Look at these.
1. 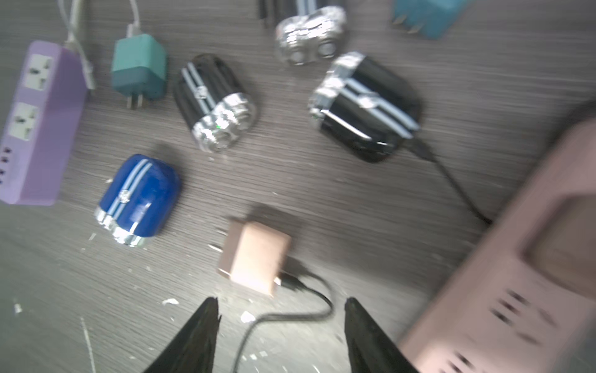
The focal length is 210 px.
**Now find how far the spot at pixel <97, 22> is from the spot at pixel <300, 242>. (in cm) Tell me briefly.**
Roughly 33.4 centimetres in a straight line.

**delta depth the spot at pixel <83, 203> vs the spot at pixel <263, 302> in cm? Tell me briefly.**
Close to 5.6 centimetres.

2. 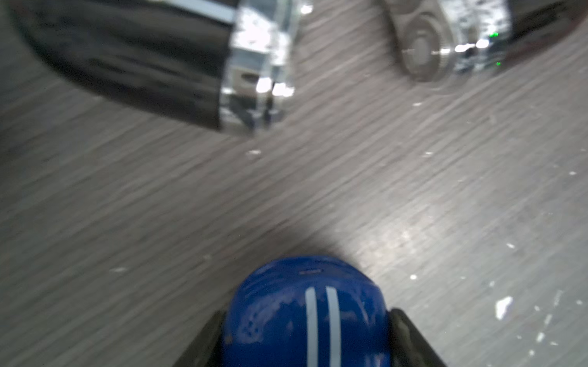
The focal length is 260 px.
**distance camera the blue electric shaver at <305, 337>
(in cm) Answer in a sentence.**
The camera is 6.6 centimetres from the blue electric shaver at <305, 337>.

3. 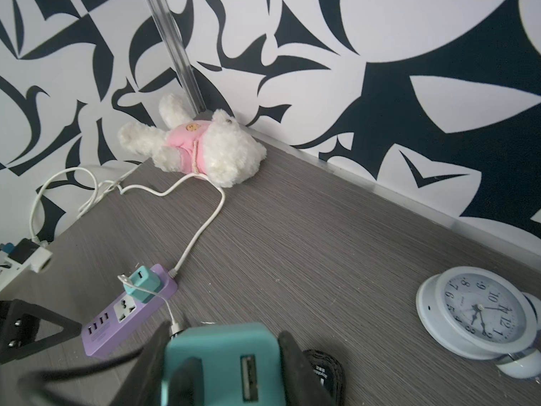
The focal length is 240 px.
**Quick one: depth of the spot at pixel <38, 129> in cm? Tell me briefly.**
Roughly 44.0 centimetres.

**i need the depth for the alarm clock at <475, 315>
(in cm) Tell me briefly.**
Roughly 28.3 centimetres from the viewpoint.

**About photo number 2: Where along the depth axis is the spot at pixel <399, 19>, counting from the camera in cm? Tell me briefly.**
About 8.9 centimetres from the camera.

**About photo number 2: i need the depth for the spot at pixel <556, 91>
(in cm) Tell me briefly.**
Depth: 11.0 centimetres.

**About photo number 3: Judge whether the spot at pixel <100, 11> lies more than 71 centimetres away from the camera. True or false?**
false

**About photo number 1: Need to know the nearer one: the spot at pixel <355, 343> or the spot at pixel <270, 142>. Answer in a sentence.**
The spot at pixel <355, 343> sits closer.

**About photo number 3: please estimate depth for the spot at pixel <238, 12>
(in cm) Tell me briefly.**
Looks like 42.9 centimetres.

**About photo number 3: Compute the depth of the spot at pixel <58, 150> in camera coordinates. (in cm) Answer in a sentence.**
That's 48.1 centimetres.

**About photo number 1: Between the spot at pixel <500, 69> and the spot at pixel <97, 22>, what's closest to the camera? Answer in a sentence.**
The spot at pixel <500, 69> is nearer the lens.

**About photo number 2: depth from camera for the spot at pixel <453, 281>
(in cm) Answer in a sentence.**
I'd estimate 11.1 centimetres.

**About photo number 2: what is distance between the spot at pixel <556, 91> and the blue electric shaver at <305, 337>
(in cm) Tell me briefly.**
roughly 14.2 centimetres

